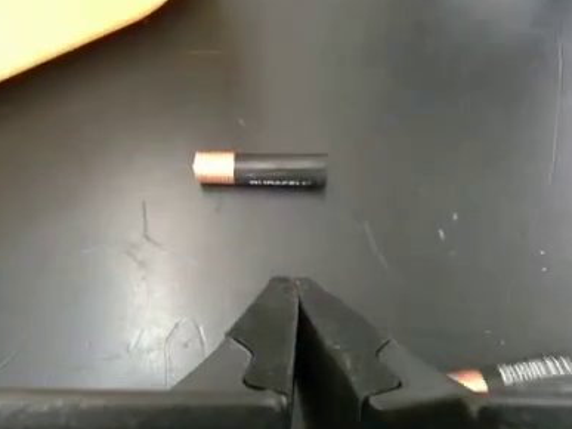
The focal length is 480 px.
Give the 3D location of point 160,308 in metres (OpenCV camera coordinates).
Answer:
(-0.042, 0.031, 0.157)

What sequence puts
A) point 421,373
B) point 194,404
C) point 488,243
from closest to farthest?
1. point 194,404
2. point 421,373
3. point 488,243

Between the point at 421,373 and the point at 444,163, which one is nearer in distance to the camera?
the point at 421,373

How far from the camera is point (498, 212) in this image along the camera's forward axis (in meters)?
0.167

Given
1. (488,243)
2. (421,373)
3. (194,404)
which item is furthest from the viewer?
(488,243)

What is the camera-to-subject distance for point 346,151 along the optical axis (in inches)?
6.81

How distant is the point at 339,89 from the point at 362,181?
3.7 centimetres

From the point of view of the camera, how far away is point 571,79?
0.180 metres

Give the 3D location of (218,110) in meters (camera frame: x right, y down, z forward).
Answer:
(-0.026, -0.039, 0.178)

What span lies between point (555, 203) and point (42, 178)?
181mm

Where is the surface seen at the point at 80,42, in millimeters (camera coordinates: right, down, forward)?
(-77, -65, 175)

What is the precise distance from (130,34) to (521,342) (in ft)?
0.591

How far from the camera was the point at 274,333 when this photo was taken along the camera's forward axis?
76 mm

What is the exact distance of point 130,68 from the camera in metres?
0.185

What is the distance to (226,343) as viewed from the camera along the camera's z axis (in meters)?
0.072

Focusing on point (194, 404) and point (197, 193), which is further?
point (197, 193)

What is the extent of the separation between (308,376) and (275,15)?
15.1 cm

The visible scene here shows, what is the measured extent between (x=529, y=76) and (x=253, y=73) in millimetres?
101

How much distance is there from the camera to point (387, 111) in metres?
0.177

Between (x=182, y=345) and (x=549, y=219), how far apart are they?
129 millimetres

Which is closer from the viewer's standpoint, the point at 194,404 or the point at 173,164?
the point at 194,404

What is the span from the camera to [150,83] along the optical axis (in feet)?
0.600

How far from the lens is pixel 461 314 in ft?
0.513
